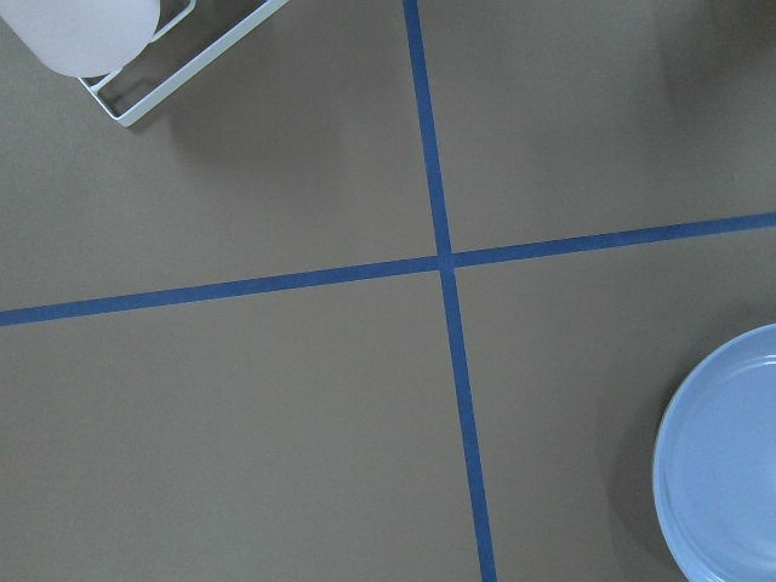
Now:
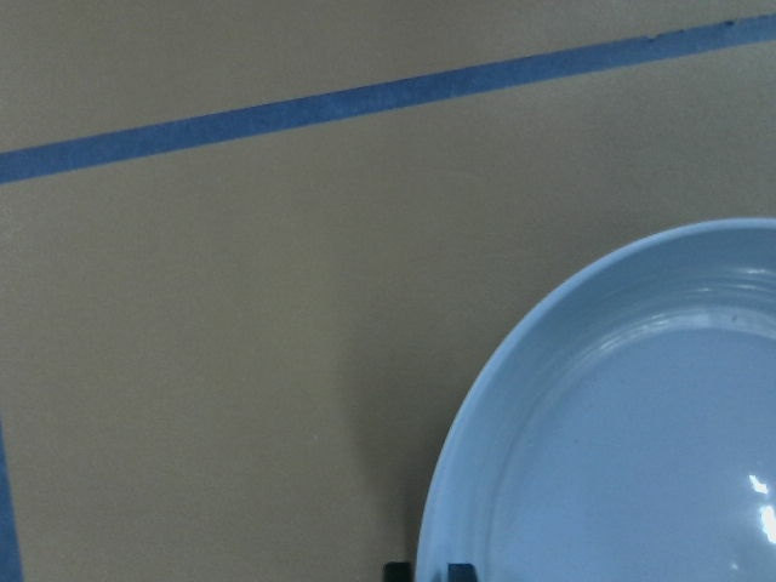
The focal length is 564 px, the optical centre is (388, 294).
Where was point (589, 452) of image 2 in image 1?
[723, 414]
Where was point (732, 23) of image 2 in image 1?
out of view
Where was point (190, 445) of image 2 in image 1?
[544, 391]
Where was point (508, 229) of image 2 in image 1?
[695, 306]
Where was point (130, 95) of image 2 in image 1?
[523, 227]
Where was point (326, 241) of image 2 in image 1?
[609, 305]
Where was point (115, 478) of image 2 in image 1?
[512, 401]
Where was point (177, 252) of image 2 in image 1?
[542, 304]
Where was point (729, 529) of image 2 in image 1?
out of view
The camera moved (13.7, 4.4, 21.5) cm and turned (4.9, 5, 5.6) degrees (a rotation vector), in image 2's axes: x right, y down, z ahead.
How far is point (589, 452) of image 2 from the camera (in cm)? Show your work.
Same point in image 1: (723, 414)
Lens distortion: small
Without the rotation = (723, 414) rotated by (-4.9, -5, -5.6) degrees = (677, 428)
Disparity in x = 677 - 589 = 88 px
Pixels from centre = 677 - 388 = 289 px
Depth = (focal length * move right - pixels from centre * move ahead) / disparity = (564 * 13.7 - 289 * 21.5) / 88 = (7726.8 - 6213.5) / 88 = 1513.3 / 88 = 17.2 cm
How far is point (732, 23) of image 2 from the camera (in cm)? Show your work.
Same point in image 1: out of view, so can't triangulate
Depth ~ 20.2 cm
